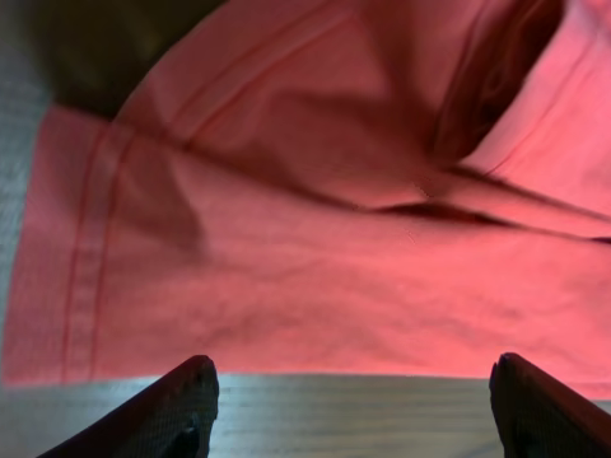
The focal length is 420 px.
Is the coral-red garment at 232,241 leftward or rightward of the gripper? Left
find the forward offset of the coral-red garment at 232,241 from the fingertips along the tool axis Roughly 3.2 cm
